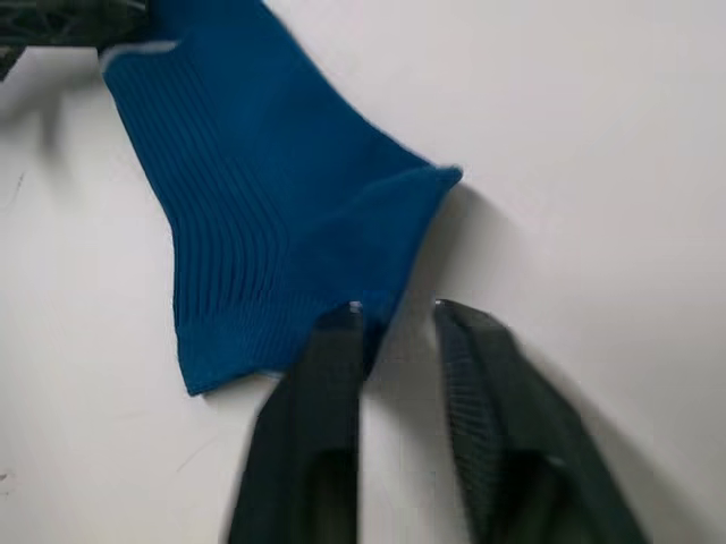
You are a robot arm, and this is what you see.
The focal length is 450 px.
What's the camera's distance to the sock at pixel (261,203) (cm)? Roughly is fine. 14 centimeters
Depth estimate for pixel (592,373), please. I need it in cm. Roughly is fine. 11 centimeters
I'd like the distance from the camera to pixel (263,419). I need it in cm. Roughly is fine. 7 centimeters
From where this photo was taken, how far away is pixel (166,45) (cm)? Roughly is fine. 20 centimeters
Need the closer of pixel (300,281) and pixel (616,421) to the camera. pixel (616,421)
What's the distance from my viewpoint to pixel (630,440) (cm)? Roughly is fine. 10 centimeters
